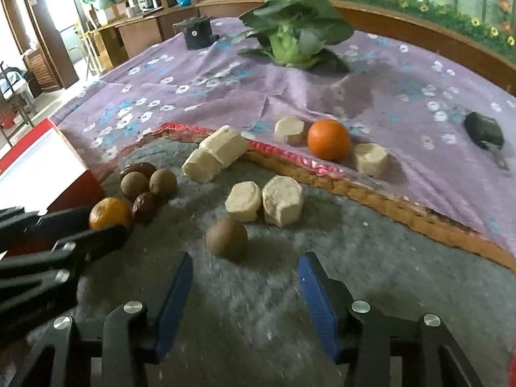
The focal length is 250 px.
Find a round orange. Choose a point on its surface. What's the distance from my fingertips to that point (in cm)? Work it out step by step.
Where the fingertips would meet: at (243, 264), depth ≈ 12.9 cm
Round orange: at (328, 139), depth ≈ 18.0 cm
Ahead = object depth − fingertip depth = 18.0 − 12.9 = 5.1 cm
Right of the fingertips ≈ 6.5 cm
Down from the fingertips ≈ -7.9 cm
Distance = √(ahead² + right² + down²) = √(5.1² + 6.5² + (-7.9)²) = 11.4 cm
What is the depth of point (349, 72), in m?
0.304
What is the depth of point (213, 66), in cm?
35.6
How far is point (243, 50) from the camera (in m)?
0.334
